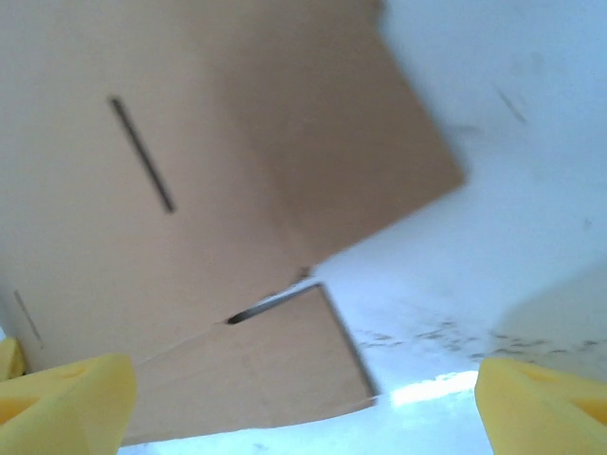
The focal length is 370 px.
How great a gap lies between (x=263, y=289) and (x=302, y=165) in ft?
0.170

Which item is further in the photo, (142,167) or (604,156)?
(142,167)

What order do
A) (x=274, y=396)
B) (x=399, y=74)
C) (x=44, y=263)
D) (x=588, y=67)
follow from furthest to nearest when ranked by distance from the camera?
(x=44, y=263), (x=274, y=396), (x=399, y=74), (x=588, y=67)

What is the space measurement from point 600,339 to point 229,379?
0.141 meters

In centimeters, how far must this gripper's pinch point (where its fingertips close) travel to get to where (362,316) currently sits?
3.3

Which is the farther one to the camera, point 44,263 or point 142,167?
point 44,263

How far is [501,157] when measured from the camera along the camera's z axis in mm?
86

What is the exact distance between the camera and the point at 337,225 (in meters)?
0.116

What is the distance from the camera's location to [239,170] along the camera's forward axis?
137 millimetres

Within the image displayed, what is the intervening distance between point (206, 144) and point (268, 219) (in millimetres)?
40

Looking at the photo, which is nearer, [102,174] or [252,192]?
[252,192]

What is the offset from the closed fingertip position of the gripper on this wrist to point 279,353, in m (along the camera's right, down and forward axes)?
(-0.010, 0.012, 0.053)

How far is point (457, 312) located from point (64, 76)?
0.731 ft

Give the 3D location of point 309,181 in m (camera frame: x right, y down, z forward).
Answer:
(0.002, -0.016, 0.119)

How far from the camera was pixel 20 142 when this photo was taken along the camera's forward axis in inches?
10.14

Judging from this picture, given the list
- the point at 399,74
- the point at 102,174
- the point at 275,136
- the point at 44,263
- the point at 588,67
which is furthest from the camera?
the point at 44,263

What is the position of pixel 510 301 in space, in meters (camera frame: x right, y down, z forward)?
(0.051, 0.018, 0.092)

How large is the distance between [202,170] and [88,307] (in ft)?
0.542

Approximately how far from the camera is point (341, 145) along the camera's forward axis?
0.358ft

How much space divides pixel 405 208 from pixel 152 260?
13.7 cm

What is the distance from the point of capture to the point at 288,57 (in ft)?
0.372

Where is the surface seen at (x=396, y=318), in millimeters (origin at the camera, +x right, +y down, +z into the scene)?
(28, 26, 112)

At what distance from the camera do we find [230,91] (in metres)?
0.130

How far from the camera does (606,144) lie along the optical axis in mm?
74

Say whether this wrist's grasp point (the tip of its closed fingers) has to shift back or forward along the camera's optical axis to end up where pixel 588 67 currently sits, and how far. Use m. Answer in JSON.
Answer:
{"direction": "back", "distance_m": 0.020}

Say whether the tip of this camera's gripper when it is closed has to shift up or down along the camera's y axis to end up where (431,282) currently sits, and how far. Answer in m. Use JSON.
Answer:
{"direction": "up", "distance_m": 0.022}

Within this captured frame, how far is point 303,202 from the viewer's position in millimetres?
122
